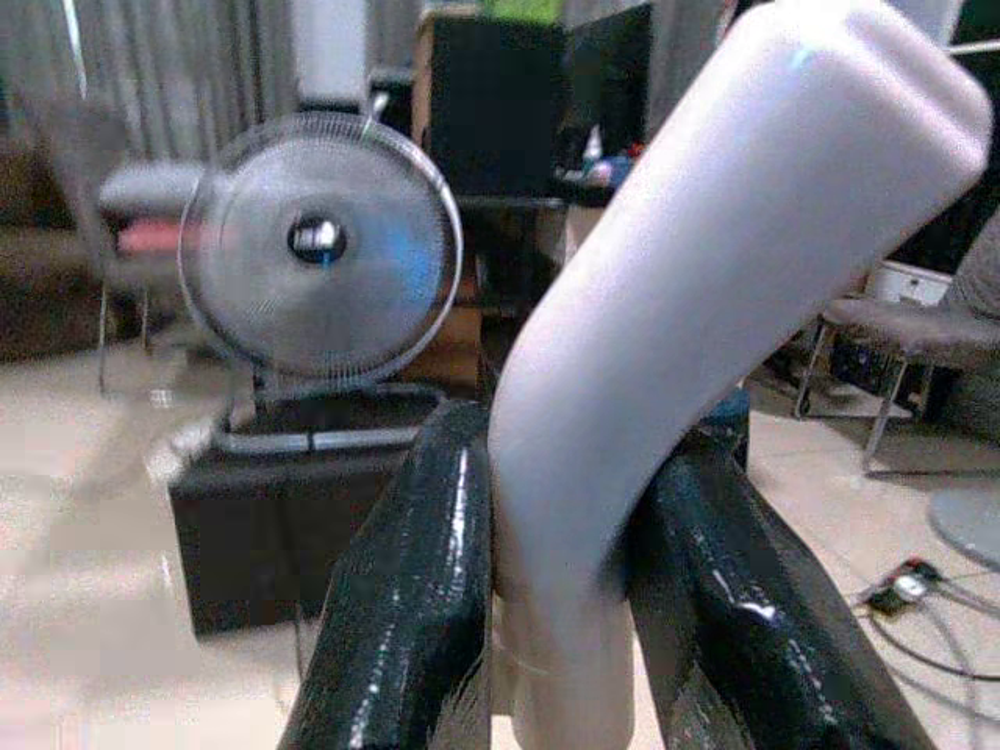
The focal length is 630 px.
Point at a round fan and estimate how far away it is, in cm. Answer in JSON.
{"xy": [321, 238], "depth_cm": 94.8}
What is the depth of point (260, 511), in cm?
93.7
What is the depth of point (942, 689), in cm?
98.1
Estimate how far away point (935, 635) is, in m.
1.09
